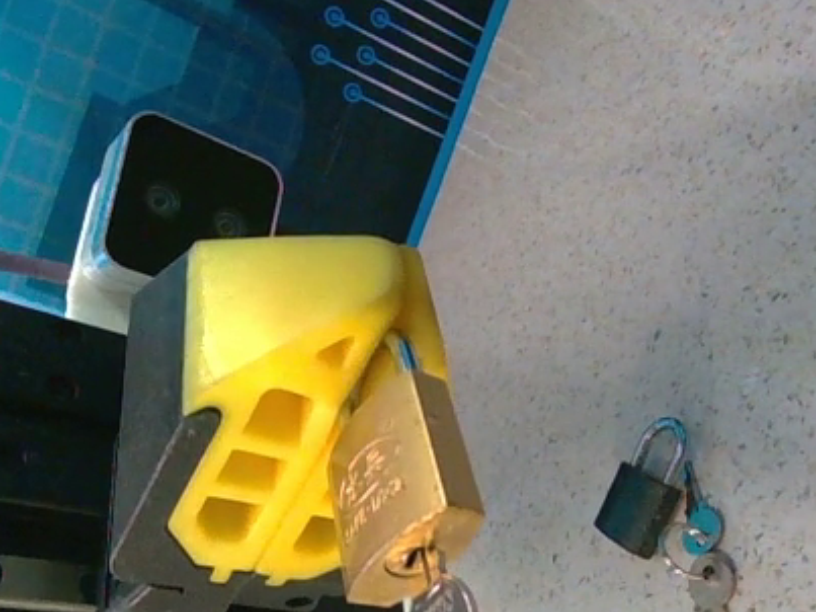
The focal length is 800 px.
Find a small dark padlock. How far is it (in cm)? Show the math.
Location: (640, 501)
Opposite edges: (620, 545), (679, 421)
Size in pixels = sqrt((679 - 620)^2 + (545 - 421)^2) = 137 px
Actual size: about 5.2 cm
Distance from the camera = focal length * actual size / size in pixels = 800 * 5.2 / 137 = 30.4 cm
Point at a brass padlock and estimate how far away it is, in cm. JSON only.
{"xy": [403, 481], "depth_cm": 10.5}
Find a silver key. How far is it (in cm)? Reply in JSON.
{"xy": [713, 576], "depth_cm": 25.8}
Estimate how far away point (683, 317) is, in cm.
32.0
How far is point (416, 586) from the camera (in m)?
0.109
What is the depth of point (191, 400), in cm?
12.1
